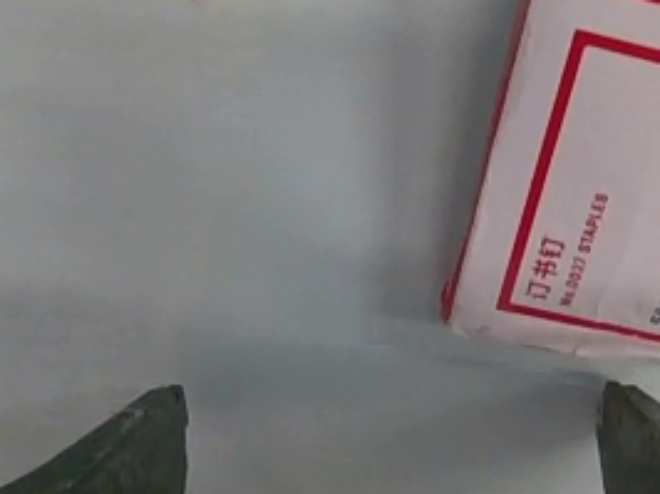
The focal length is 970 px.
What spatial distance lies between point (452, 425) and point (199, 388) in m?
0.041

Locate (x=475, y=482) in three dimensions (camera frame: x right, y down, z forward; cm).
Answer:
(2.4, 3.8, 15.8)

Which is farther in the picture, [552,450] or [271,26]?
[552,450]

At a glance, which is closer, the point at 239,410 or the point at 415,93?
the point at 415,93

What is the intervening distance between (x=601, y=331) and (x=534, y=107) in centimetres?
3.4

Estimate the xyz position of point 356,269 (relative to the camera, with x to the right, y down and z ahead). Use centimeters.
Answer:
(0.4, 0.3, 14.5)

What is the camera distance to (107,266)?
0.151 meters

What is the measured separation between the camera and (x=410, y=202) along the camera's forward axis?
140 mm

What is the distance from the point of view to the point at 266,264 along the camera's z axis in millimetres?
147

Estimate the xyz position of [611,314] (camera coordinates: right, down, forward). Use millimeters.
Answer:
(39, 9, 131)

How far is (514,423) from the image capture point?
15.3 cm

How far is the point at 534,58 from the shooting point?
11.9 centimetres

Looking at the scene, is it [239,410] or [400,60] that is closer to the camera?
[400,60]

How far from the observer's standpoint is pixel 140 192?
14.5cm

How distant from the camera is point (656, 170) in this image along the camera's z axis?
0.122m

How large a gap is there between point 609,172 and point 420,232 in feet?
0.100

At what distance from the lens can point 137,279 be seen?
0.151 meters

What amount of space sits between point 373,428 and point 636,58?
0.237 feet

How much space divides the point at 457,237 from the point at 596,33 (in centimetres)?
3.8

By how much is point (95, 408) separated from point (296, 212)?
4.9 centimetres

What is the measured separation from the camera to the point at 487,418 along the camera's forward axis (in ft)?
0.501
